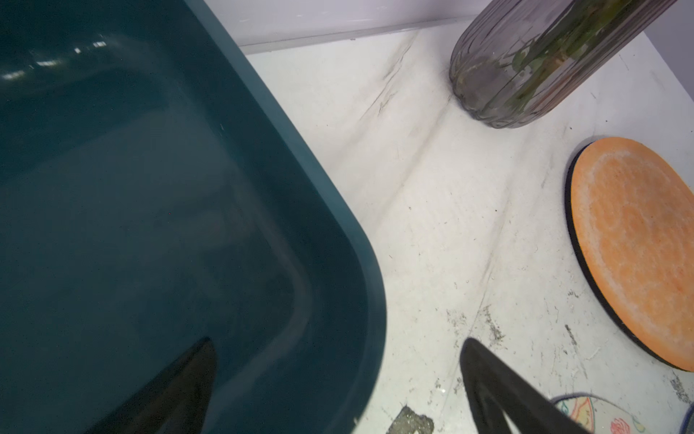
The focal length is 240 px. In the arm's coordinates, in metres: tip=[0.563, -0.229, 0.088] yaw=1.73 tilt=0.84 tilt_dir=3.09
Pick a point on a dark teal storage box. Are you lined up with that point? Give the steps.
Dark teal storage box: pixel (150, 188)
Where the gripper would land if lowered vertically: (321, 336)
Error right in the image ≈ -0.104 m
Error up in the image ≈ 0.076 m
Image right, in the arm's axes = (cos(yaw), sin(yaw)) = (cos(1.73), sin(1.73)) = (-0.159, 0.987)
Image up, in the arm's axes = (-sin(yaw), cos(yaw)) = (-0.987, -0.159)
Move = error right × image right + error up × image up = -0.104 × (-0.159, 0.987) + 0.076 × (-0.987, -0.159) = (-0.058, -0.115) m
New position = tip + move = (0.563, -0.229) + (-0.058, -0.115) = (0.505, -0.344) m
Length of the move = √((-0.058)² + (-0.115)²) = 0.129 m
Lined up (within 0.02 m)? 0.129 ≥ 0.02, so no
